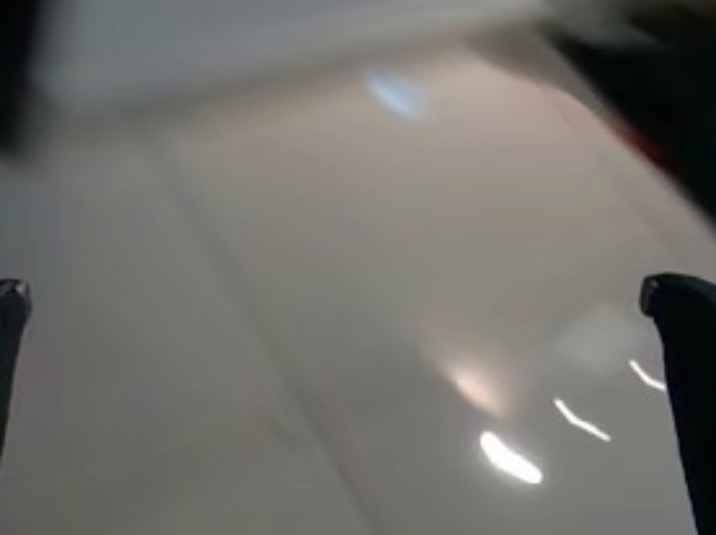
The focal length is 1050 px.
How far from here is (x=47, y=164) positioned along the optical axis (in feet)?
3.105

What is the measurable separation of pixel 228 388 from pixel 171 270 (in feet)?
0.389

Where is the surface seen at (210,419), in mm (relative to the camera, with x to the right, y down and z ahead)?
(-121, 122, 862)

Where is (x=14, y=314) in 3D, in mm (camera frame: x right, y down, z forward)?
(-35, 5, 106)

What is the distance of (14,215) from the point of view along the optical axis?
2.921 feet

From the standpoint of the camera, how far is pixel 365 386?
920 millimetres

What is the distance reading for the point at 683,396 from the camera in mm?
111

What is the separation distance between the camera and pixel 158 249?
3.035 ft

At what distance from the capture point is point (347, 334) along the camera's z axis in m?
0.940

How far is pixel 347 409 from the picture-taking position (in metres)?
0.905

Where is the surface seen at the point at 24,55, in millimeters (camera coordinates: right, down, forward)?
(-286, -182, 863)

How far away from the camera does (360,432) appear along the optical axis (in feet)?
2.949

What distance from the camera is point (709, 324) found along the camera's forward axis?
10.3cm
